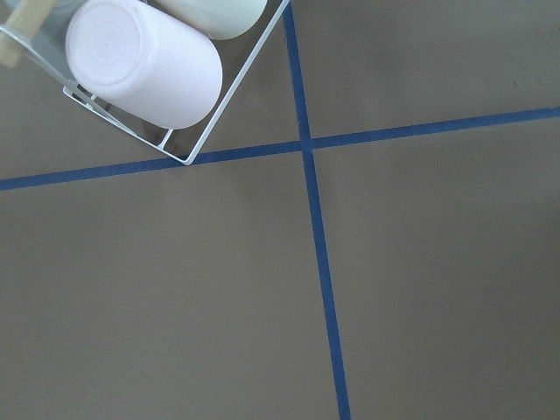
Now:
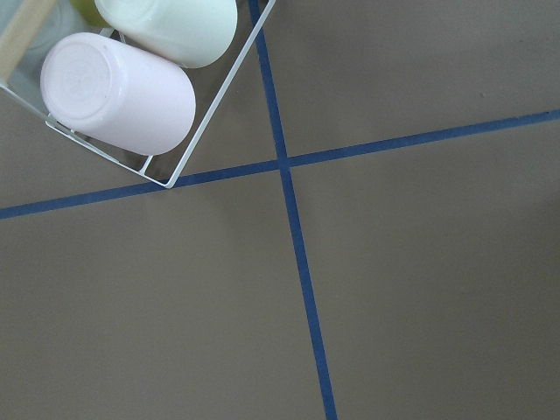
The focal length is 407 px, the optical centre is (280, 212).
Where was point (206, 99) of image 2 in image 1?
[231, 73]
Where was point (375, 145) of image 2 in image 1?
[402, 130]
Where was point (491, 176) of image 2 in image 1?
[520, 168]
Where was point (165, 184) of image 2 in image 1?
[184, 160]
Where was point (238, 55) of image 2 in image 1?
[264, 29]
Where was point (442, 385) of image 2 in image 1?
[456, 378]
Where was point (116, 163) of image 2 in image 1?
[135, 136]
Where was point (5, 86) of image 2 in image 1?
[29, 46]
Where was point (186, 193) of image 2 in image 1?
[205, 171]
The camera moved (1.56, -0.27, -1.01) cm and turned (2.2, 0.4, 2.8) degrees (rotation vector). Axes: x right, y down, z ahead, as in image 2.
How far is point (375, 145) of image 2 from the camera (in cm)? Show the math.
Same point in image 1: (402, 130)
Lens distortion: small
Corrected for the turn = (402, 130) rotated by (-2.2, -0.4, -2.8) degrees = (394, 141)
Parallax in x = 394 - 375 = 19 px
Pixels from centre = 394 - 280 = 114 px
Depth = (focal length * move right - pixels from centre * move ahead) / parallax = (407 * 1.56 - 114 * (-1.01)) / 19 = (634.92 - (-115.14)) / 19 = 750.06 / 19 = 39.5 cm
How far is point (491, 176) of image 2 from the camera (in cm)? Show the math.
Same point in image 1: (520, 168)
Lens distortion: small
Corrected for the turn = (520, 168) rotated by (-2.2, -0.4, -2.8) degrees = (513, 172)
Parallax in x = 513 - 491 = 22 px
Pixels from centre = 513 - 280 = 233 px
Depth = (focal length * move right - pixels from centre * move ahead) / parallax = (407 * 1.56 - 233 * (-1.01)) / 22 = (634.92 - (-235.33)) / 22 = 870.25 / 22 = 39.6 cm
